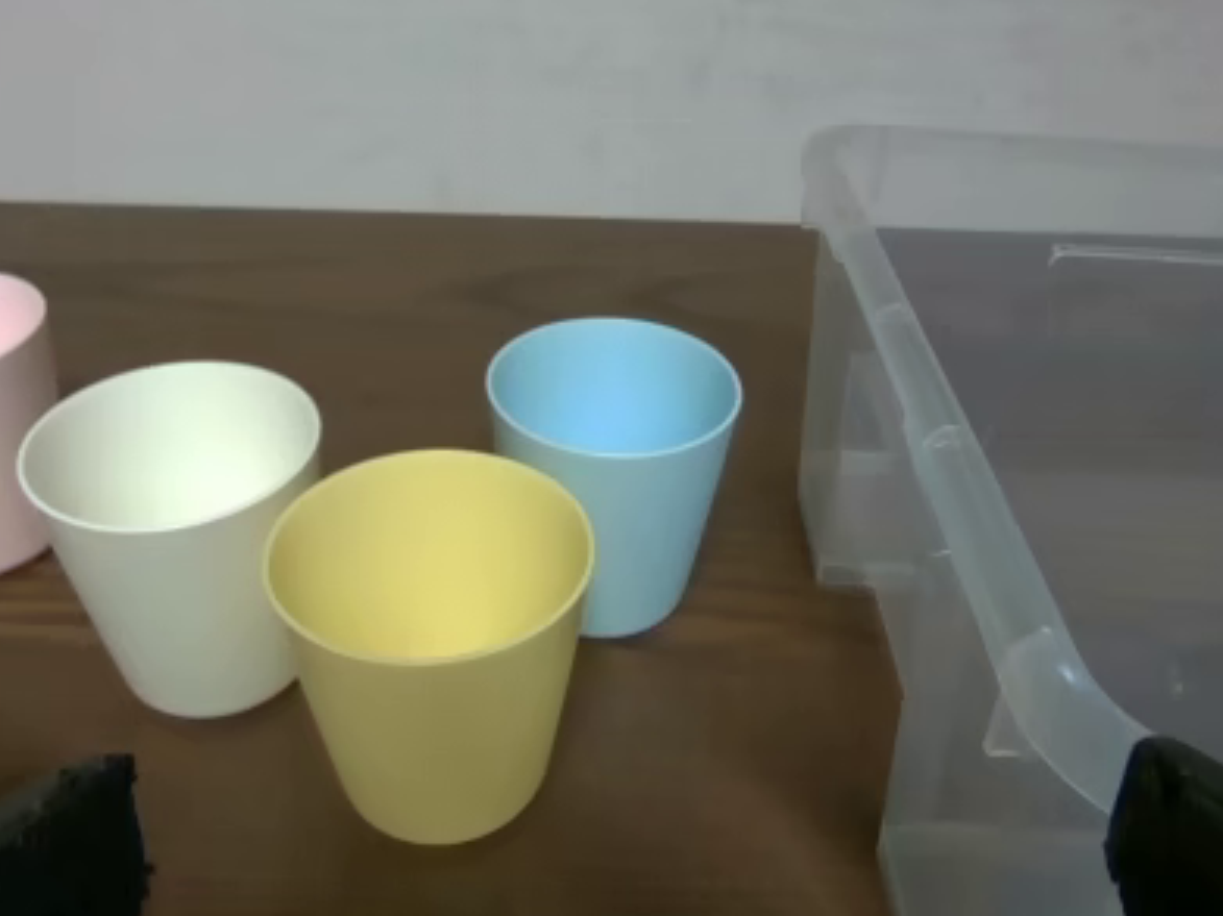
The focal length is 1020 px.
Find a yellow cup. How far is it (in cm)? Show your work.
Pixel: (430, 551)
Edges: (392, 456), (517, 810)
Apparent size = √((517 - 392)² + (810 - 456)²) = 375 px
Real size ≈ 9.9 cm
Depth = focal length × real size / apparent size = 1020 × 9.9 / 375 = 26.9 cm
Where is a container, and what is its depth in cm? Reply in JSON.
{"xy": [1202, 426], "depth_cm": 40.7}
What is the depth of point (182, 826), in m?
0.271
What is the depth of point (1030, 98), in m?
0.573
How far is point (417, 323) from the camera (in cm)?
49.7
